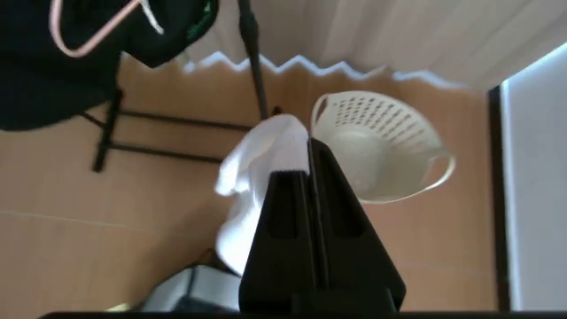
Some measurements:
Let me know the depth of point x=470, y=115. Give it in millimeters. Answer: Looks like 1332 millimeters.
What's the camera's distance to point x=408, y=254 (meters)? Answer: Around 1.190 meters.
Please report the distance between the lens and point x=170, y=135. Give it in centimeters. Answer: 130.3 centimeters or so.
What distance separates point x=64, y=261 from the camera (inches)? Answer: It's roughly 45.7 inches from the lens.
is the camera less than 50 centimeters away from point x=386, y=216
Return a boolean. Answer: false
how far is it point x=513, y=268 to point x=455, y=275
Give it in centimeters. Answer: They're about 20.1 centimeters apart.
